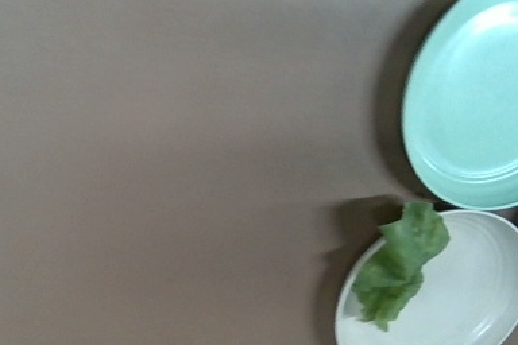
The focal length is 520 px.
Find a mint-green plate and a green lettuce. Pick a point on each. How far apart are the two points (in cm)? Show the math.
Mint-green plate: pixel (506, 104), depth ≈ 43.7 cm
Green lettuce: pixel (389, 279), depth ≈ 43.8 cm
Difference across the image ≈ 17.8 cm
Depth difference = 43.8 − 43.7 = 0.1 cm
Straight-line distance = √(difference across the image² + depth difference²) = √(17.8² + 0.1²) = 17.8 cm
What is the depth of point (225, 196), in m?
0.439
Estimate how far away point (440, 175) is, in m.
0.441
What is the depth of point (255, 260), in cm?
46.9
